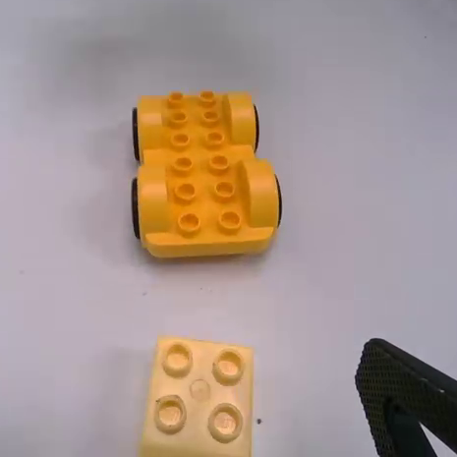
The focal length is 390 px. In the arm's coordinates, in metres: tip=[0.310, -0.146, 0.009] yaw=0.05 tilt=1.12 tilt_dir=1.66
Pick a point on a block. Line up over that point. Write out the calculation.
Block: at (198, 397)
Where the gripper would land: (182, 394)
Gap right in the picture ~ 0.005 m
Gap up in the picture ~ -0.001 m
Picture right, in the arm's axes = (cos(yaw), sin(yaw)) = (cos(0.05), sin(0.05)) = (0.999, 0.050)
Picture up, in the arm's axes = (-sin(yaw), cos(yaw)) = (-0.050, 0.999)
Move = gap right * picture right + gap up * picture up = 0.005 * (0.999, 0.050) + (-0.001) * (-0.050, 0.999) = (0.005, -0.001) m
Goal = tip + move = (0.310, -0.146) + (0.005, -0.001) = (0.315, -0.147) m
Length of the move = sqrt(0.005**2 + (-0.001)**2) = 0.005 m
Lined up before moving (within 0.02 m)? 0.005 < 0.02, so yes
